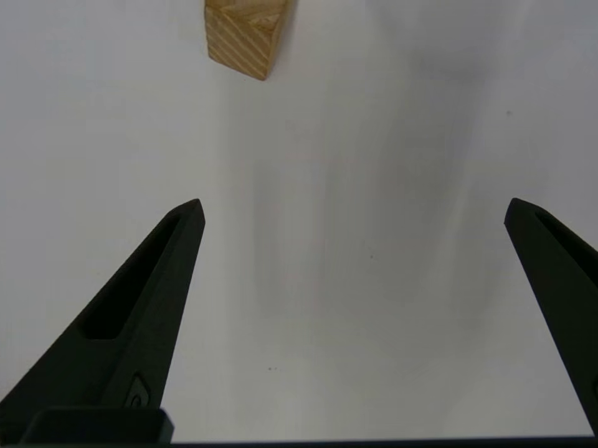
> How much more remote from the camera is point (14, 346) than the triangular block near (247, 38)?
166mm
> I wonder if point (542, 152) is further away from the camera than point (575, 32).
yes
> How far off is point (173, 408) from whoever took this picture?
329mm
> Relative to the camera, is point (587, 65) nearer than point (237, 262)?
yes
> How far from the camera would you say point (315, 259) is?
223mm
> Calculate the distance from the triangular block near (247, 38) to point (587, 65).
132mm
